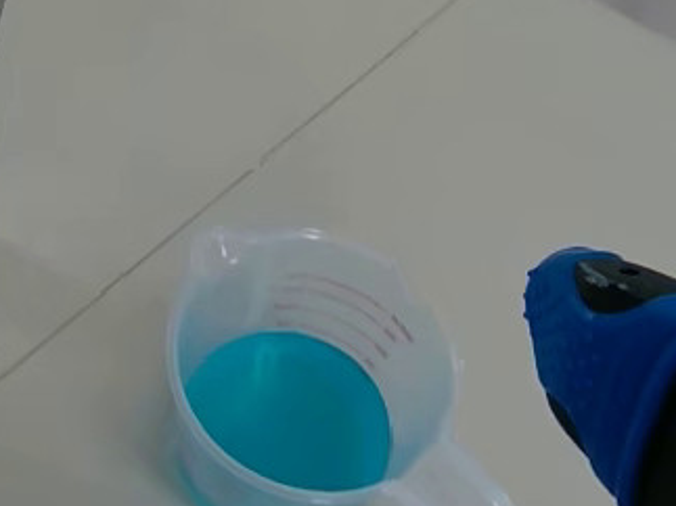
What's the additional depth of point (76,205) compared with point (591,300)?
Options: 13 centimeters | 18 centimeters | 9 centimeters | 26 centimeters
26 centimeters
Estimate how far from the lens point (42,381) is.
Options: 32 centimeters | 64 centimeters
32 centimeters
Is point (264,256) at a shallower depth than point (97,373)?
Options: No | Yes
Yes
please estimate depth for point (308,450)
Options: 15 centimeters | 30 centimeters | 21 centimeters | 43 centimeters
30 centimeters
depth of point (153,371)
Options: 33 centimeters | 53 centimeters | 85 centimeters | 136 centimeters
33 centimeters
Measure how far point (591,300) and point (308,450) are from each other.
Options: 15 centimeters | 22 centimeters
22 centimeters
